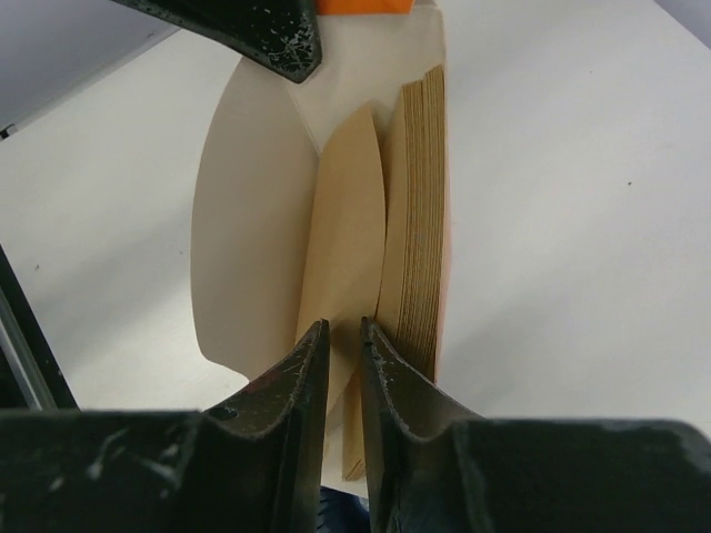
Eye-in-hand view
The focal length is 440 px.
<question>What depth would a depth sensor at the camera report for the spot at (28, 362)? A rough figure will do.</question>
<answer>roughly 41 centimetres</answer>
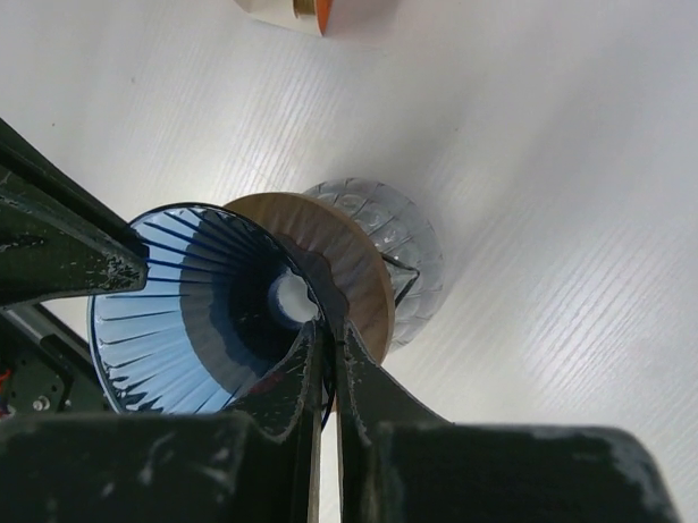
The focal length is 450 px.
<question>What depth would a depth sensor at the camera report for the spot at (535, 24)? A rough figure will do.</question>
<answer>roughly 23 centimetres</answer>
